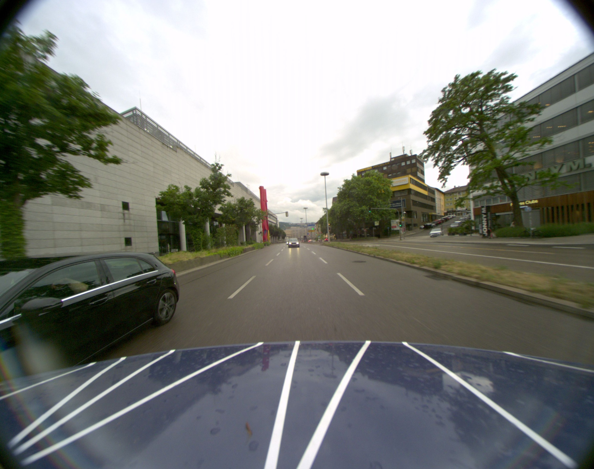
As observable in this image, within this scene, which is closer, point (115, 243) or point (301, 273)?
point (301, 273)

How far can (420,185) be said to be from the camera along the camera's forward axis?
235 feet

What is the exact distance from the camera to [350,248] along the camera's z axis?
20.5 metres

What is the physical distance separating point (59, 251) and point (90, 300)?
15.6 metres

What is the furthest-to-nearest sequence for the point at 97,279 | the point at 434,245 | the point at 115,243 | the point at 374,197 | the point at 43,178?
the point at 374,197
the point at 434,245
the point at 115,243
the point at 43,178
the point at 97,279

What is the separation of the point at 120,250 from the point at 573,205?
4327 centimetres

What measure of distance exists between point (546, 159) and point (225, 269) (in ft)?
119

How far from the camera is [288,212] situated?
130 feet

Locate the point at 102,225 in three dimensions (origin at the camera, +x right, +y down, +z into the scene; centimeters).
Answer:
(-1459, -86, 1558)

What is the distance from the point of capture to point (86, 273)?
275 centimetres

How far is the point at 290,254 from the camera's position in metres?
19.0

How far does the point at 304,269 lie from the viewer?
10054mm

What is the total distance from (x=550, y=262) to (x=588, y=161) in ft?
73.1

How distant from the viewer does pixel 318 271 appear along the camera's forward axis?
924 cm

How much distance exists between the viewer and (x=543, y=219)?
24.3 metres

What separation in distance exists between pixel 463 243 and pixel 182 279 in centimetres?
2516

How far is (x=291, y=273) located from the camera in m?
9.33

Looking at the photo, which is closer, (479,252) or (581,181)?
(479,252)

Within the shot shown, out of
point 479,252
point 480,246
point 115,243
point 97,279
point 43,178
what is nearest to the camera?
point 97,279

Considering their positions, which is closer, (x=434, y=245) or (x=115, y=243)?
(x=115, y=243)

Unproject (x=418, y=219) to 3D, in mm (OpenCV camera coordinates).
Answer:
(38374, -5708, 66724)

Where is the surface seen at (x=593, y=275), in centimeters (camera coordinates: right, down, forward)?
(918, 119, 648)

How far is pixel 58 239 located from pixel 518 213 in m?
38.8
